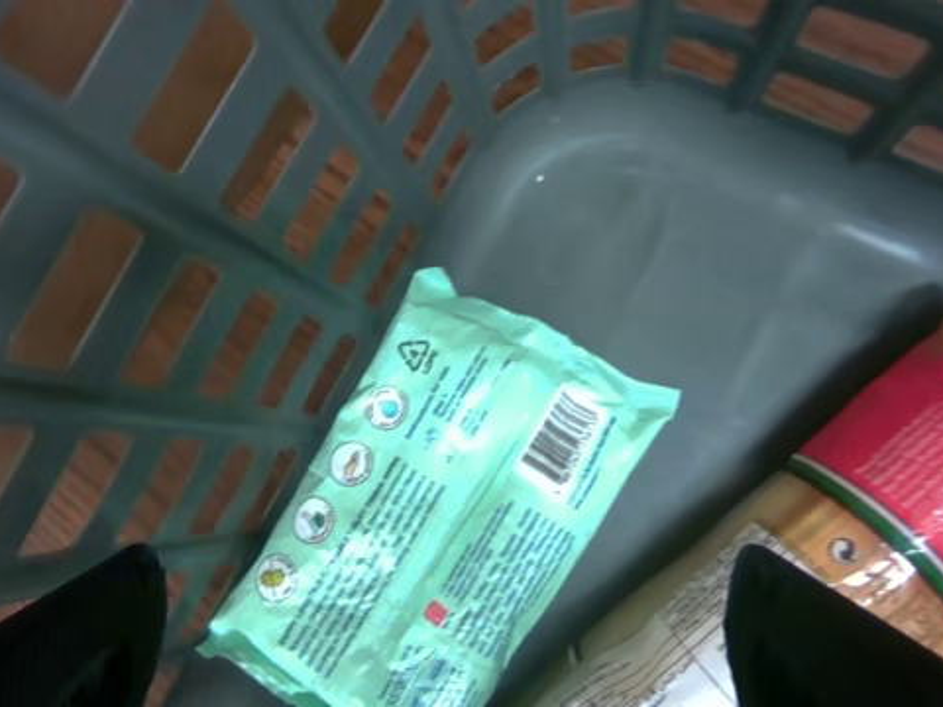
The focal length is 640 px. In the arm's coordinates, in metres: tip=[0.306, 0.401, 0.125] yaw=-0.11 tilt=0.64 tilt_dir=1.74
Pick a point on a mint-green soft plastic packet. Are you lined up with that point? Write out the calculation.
Mint-green soft plastic packet: pixel (494, 433)
Going straight down, the gripper lands at: (492, 525)
Offset right in the picture ~ 0.000 m
Offset up in the picture ~ 0.025 m
Picture right, in the arm's axes = (cos(yaw), sin(yaw)) = (cos(-0.11), sin(-0.11)) = (0.994, -0.110)
Picture up, in the arm's axes = (-sin(yaw), cos(yaw)) = (0.110, 0.994)
Move = offset right * picture right + offset up * picture up = 0.000 * (0.994, -0.110) + 0.025 * (0.110, 0.994) = (0.003, 0.025) m
Target = tip + move = (0.306, 0.401) + (0.003, 0.025) = (0.309, 0.426) m
Distance to move = sqrt(0.003**2 + 0.025**2) = 0.025 m
Lined up (within 0.02 m)? 0.025 >= 0.02, so no
